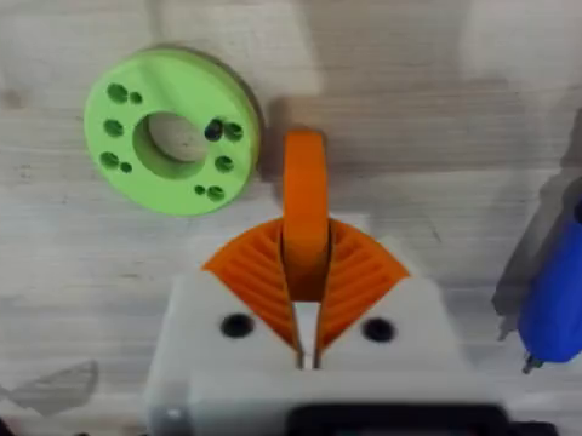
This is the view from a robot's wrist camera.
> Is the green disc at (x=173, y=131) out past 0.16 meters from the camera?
yep
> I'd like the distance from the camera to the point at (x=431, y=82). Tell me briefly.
0.219 meters, roughly.
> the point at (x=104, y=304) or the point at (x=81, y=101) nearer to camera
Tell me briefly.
The closer one is the point at (x=81, y=101).
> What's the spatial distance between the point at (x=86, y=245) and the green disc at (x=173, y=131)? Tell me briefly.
The distance is about 0.109 meters.
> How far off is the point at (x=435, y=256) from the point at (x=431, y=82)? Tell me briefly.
roughly 0.112 meters
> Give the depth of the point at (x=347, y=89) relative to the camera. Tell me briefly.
Somewhere near 0.223 meters.
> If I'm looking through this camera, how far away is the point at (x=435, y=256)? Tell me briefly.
Depth: 0.279 meters.
